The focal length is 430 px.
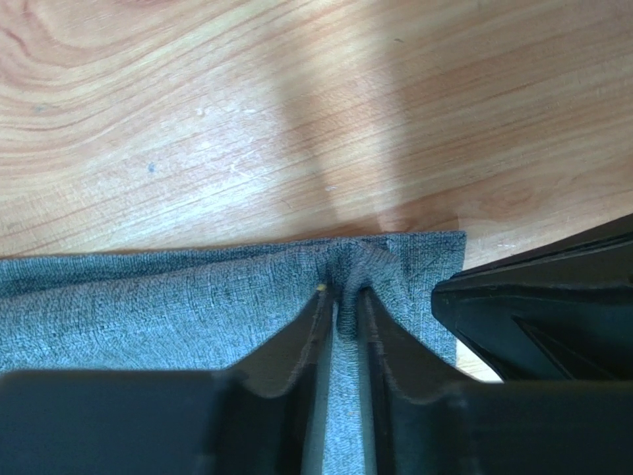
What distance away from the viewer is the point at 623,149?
0.132 meters

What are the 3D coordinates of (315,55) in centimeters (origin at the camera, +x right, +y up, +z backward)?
(0.0, 5.2, -12.4)

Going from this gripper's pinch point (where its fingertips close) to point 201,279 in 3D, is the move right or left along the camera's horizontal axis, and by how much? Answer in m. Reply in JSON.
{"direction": "left", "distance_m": 0.049}

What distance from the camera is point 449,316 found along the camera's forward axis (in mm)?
125

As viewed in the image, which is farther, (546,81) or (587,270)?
(546,81)

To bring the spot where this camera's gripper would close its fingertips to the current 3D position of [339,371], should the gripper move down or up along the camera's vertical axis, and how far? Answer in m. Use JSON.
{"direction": "down", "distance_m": 0.029}

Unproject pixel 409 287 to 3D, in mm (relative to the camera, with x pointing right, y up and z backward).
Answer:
(33, -18, -151)

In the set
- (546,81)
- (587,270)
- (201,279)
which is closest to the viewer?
(587,270)

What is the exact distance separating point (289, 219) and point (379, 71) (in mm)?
55

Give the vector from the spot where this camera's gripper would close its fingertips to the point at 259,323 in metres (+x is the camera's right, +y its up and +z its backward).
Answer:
(-0.030, -0.010, -0.004)

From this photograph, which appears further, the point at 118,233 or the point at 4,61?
the point at 118,233

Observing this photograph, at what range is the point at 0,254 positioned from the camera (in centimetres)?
15.6

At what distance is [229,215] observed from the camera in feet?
0.482

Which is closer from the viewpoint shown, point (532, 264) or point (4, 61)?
point (532, 264)

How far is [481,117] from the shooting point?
0.130 metres

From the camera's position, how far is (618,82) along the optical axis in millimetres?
123

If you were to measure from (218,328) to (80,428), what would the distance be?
0.405 ft

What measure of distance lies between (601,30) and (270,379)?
0.430ft

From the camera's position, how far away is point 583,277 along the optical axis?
77mm

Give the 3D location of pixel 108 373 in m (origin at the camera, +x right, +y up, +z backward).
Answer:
(-0.016, -0.011, -0.035)

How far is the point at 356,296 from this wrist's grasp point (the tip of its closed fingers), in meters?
0.006

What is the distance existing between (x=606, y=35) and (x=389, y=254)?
91 millimetres

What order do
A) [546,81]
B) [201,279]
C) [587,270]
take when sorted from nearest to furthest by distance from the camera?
1. [587,270]
2. [546,81]
3. [201,279]

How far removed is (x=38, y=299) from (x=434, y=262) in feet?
0.446

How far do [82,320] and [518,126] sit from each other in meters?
0.155

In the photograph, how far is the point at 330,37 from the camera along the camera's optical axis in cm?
12.2

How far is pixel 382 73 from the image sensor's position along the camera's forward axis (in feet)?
0.411
